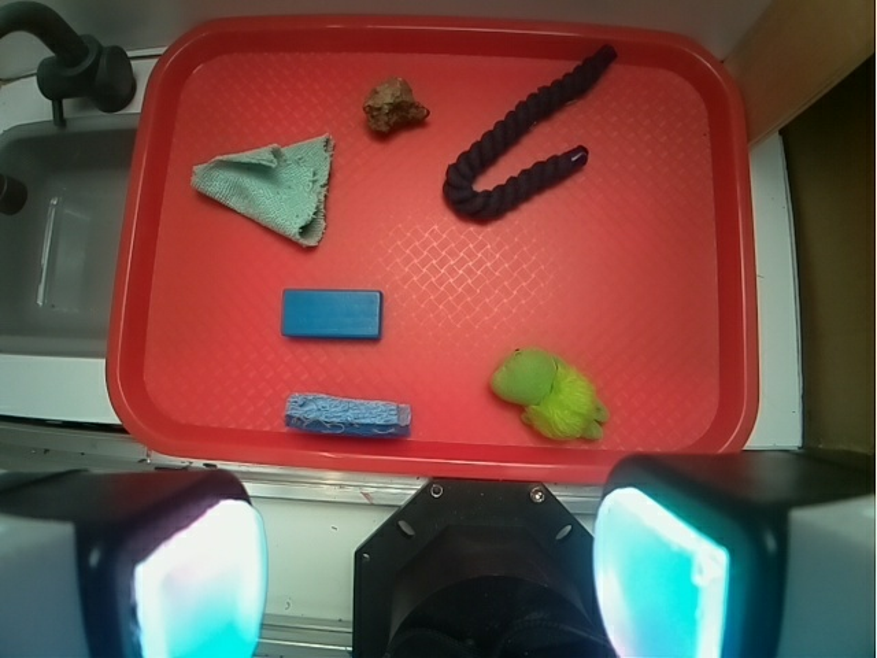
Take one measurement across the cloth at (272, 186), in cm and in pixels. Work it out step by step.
True size ~ 9.0 cm
Opposite edges: (192, 178), (326, 192)
Apparent size = sqrt((326 - 192)**2 + (192 - 178)**2) = 135 px
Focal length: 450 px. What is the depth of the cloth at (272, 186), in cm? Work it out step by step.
Distance from the camera = focal length * true size / apparent size = 450 * 9.0 / 135 = 30.0 cm
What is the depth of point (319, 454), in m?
0.275
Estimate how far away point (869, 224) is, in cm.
23.2
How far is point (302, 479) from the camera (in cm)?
28.5
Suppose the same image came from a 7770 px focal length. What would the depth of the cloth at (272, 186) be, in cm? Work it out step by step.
Distance from the camera = focal length * true size / apparent size = 7770 * 9.0 / 135 = 518.0 cm
